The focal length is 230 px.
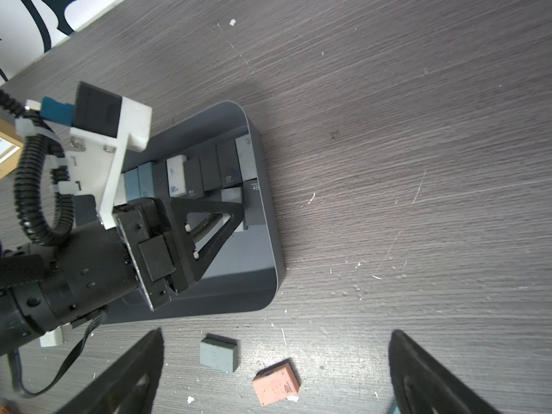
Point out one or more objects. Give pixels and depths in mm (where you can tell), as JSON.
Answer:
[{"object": "grey eraser", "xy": [219, 353], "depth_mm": 263}, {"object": "box", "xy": [268, 251]}, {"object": "salmon eraser", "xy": [275, 383], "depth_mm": 235}]

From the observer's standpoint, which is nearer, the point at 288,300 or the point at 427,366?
the point at 427,366

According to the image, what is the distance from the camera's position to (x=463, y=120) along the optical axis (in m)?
0.18

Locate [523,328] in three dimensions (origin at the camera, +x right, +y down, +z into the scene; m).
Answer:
(0.183, 0.084, 0.166)

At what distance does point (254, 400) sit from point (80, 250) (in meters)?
0.23

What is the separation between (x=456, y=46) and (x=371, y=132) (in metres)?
0.09

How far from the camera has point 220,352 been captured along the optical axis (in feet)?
0.86

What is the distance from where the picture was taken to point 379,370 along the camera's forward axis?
0.20m

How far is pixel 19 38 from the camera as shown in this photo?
0.42 meters

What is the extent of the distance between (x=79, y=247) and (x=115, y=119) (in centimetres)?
8.2

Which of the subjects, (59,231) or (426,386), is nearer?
(426,386)

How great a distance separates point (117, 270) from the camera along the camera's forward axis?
0.16 m

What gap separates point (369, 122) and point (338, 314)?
0.558 ft

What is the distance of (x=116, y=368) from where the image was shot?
0.07 meters

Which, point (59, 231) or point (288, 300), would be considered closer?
point (59, 231)

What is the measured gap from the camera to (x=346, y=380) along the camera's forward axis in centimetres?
21.6

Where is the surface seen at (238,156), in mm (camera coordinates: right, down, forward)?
(-40, -51, 252)

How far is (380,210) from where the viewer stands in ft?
0.68
